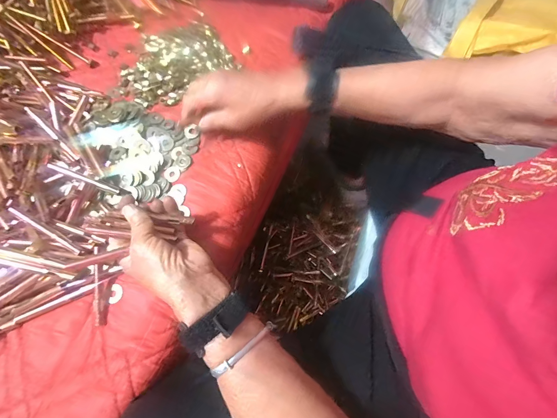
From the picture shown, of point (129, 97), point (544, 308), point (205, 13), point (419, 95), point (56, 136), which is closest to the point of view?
point (544, 308)

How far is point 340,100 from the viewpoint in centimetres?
34.0

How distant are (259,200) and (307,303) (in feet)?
1.16

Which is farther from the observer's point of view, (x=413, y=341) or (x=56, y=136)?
(x=56, y=136)

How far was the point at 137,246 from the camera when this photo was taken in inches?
10.94

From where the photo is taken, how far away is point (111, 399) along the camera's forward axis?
309 mm

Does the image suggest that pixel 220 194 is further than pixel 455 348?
Yes

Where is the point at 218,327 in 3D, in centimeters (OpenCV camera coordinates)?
(-5.2, 10.3, 25.6)

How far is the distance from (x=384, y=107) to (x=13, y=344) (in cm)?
50.0

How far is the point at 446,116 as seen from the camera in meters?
0.33

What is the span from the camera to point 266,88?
339mm

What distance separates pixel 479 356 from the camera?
0.22m

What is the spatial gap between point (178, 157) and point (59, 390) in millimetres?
297

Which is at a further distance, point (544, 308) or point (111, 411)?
point (111, 411)

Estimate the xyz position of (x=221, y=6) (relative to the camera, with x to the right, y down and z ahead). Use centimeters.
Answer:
(-9.8, -34.5, 50.3)

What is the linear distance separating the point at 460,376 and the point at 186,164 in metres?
0.37

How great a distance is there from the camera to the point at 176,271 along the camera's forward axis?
26.8cm

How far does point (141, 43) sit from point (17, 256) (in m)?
0.37

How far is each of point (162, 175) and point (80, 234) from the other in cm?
12.0

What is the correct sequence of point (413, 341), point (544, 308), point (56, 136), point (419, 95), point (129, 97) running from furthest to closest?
point (129, 97) > point (56, 136) > point (419, 95) > point (413, 341) > point (544, 308)

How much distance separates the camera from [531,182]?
0.787 ft

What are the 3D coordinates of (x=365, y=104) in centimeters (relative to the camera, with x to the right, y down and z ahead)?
(10.0, -12.0, 34.1)

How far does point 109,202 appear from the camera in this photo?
38.3 cm
